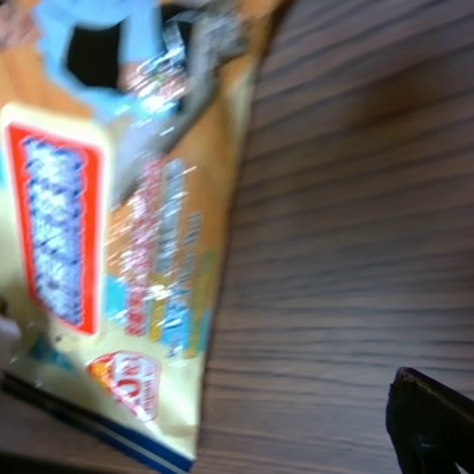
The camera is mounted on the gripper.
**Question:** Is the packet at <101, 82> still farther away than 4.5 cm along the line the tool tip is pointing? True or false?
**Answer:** True.

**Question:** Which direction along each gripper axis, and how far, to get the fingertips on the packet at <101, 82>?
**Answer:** In the end effector's own frame, reaching the packet at <101, 82> takes a move of 2.4 cm to the left, 5.8 cm up and 6.9 cm forward.

